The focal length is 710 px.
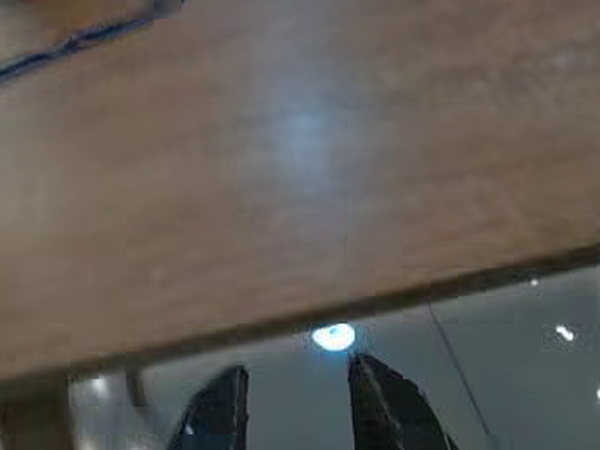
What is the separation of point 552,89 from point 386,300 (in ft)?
0.457

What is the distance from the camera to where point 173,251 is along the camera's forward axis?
264mm

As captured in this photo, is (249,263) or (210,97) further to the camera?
(210,97)

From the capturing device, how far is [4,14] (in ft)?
1.723

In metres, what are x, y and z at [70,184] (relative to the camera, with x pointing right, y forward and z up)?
(-0.104, 0.316, 0.018)

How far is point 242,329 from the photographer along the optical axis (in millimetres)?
228

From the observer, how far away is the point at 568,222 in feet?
0.786

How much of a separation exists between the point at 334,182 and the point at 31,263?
124 mm

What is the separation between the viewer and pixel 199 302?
0.784 feet

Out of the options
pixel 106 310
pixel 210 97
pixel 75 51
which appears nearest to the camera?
pixel 106 310

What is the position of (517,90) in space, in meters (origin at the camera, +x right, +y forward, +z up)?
(0.092, 0.316, 0.056)

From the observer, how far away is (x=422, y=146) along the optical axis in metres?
0.292

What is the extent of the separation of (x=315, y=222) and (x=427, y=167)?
0.051 metres

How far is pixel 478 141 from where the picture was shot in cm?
28.9

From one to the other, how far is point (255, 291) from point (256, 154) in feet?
0.287

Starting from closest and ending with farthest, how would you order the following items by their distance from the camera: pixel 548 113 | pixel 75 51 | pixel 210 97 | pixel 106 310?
pixel 106 310, pixel 548 113, pixel 210 97, pixel 75 51

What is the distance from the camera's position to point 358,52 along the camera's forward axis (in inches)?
14.67

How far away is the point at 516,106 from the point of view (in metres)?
0.305

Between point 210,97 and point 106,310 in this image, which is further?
point 210,97

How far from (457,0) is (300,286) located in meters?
0.236

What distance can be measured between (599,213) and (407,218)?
0.062 m

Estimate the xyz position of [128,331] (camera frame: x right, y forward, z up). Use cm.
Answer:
(-5.8, 23.3, -3.6)

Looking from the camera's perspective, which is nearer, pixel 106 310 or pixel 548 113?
pixel 106 310
